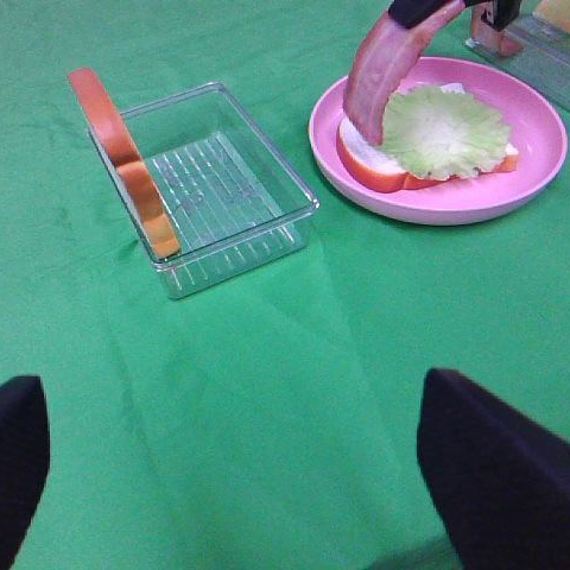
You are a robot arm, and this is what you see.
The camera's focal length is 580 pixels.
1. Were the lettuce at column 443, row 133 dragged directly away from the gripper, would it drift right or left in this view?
Right
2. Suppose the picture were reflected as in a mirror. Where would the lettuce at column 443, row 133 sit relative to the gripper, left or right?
Left
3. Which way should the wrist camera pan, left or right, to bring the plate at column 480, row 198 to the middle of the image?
Right
